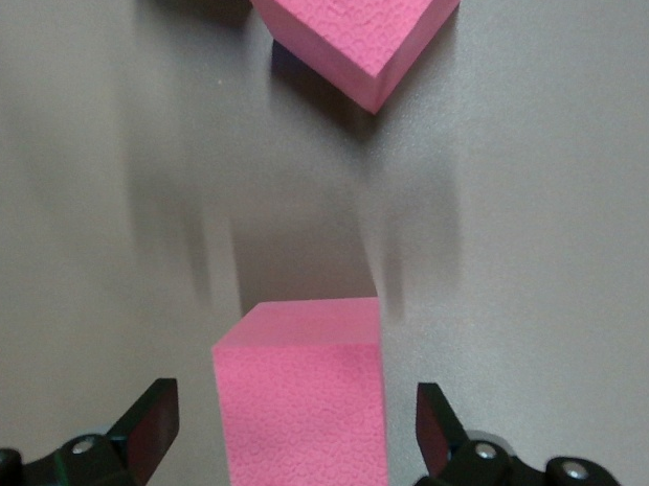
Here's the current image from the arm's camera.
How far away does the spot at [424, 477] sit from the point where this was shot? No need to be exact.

Around 9 centimetres

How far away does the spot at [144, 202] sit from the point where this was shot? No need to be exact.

Around 21 centimetres

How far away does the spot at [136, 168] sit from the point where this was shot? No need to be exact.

Around 20 centimetres

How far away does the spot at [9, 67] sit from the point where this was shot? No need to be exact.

Around 21 centimetres

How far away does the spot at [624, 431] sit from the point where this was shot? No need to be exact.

Around 19 centimetres

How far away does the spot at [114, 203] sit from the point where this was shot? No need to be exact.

Around 21 centimetres

